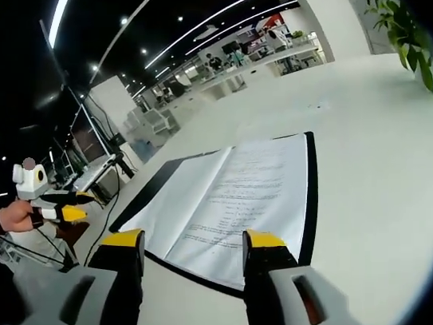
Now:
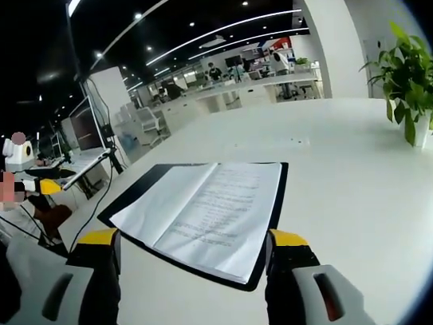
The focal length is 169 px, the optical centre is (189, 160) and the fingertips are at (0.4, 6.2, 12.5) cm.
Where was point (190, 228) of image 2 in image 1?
[208, 231]
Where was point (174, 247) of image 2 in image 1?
[189, 258]
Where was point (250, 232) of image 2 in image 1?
[286, 225]
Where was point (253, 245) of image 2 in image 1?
[293, 241]
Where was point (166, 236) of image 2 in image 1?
[179, 244]
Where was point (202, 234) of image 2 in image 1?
[222, 237]
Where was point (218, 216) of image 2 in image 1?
[240, 210]
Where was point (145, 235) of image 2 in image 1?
[156, 246]
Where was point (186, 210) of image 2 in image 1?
[201, 208]
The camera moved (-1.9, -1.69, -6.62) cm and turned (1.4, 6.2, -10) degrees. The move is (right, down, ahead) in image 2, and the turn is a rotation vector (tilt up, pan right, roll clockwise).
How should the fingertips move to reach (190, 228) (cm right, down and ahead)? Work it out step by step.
Same point in image 1: (208, 231)
Lens distortion: small
With the camera's turn undone = (208, 231) rotated by (-1.4, -6.2, 10) degrees = (177, 236)
Shift in x = 177 - 190 = -13 px
Pixels from centre = 177 - 189 = -12 px
Depth = (focal length * move right - pixels from centre * move ahead) / shift = (169 * (-1.9) - (-12) * (-6.62)) / (-13) = (-321.1 - 79.44) / (-13) = -400.54 / (-13) = 30.8 cm
Right of the camera: about 0.3 cm
Down from the camera: about 13.2 cm
Offset = (right, down, depth) - fingertips = (0.3, 13.2, 30.8) - (0.4, 6.2, 12.5) = (-0.1, 7.0, 18.3) cm
Is that point where the fingertips would close? no
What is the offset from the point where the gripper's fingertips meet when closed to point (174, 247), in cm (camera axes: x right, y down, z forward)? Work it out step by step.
Same point in image 1: (189, 258)
Lens distortion: noticeable, but triangulation still works here
With the camera's turn undone = (189, 258) rotated by (-1.4, -6.2, 10) degrees = (153, 262)
Shift in x = 153 - 174 = -21 px
Pixels from centre = 153 - 189 = -36 px
Depth = (focal length * move right - pixels from centre * move ahead) / shift = (169 * (-1.9) - (-36) * (-6.62)) / (-21) = (-321.1 - 238.32) / (-21) = -559.42 / (-21) = 26.6 cm
Right of the camera: about -2.7 cm
Down from the camera: about 15.3 cm
Offset = (right, down, depth) - fingertips = (-2.7, 15.3, 26.6) - (0.4, 6.2, 12.5) = (-3.1, 9.1, 14.1) cm
Is that point where the fingertips would close? no
